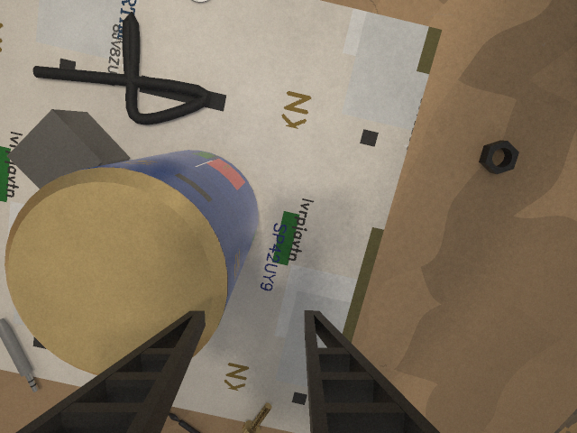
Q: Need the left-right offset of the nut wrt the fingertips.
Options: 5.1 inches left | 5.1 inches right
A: 5.1 inches right
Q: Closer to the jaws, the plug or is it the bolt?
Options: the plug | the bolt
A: the bolt
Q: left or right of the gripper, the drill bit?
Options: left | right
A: left
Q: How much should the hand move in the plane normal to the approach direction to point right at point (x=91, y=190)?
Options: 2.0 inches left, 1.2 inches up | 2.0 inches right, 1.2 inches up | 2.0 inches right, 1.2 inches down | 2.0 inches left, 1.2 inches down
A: 2.0 inches left, 1.2 inches up
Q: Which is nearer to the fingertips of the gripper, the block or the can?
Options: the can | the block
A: the can
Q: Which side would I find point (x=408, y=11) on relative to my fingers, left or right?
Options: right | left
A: right
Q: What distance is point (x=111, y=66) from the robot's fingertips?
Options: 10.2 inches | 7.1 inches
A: 7.1 inches
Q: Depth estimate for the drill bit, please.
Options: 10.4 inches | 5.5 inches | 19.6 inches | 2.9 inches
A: 10.4 inches
